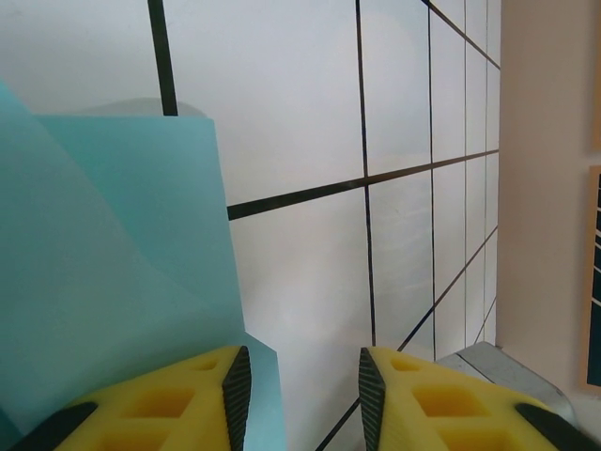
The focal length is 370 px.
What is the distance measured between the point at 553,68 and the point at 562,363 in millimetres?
415

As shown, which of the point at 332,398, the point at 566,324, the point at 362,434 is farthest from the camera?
the point at 566,324

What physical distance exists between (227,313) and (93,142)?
55 millimetres

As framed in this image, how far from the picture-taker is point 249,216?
10.9cm

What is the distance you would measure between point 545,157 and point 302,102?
0.500 metres

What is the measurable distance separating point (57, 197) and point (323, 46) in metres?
0.107

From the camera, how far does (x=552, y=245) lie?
51.6 cm

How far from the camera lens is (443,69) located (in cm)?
26.4

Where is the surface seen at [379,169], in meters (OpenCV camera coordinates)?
(0.040, -0.028, 0.181)

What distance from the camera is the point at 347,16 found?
0.150 m

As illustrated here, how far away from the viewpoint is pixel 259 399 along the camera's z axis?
4.56 inches

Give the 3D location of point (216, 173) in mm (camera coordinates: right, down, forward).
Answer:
(-22, -14, 97)

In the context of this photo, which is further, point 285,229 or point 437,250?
point 437,250

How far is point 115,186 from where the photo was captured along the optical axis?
7.5 centimetres

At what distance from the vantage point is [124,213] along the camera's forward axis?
0.077m

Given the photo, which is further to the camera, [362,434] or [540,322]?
[540,322]

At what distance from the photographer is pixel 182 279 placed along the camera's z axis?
9.0 cm

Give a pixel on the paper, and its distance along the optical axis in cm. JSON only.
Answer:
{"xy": [114, 264], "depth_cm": 7.6}
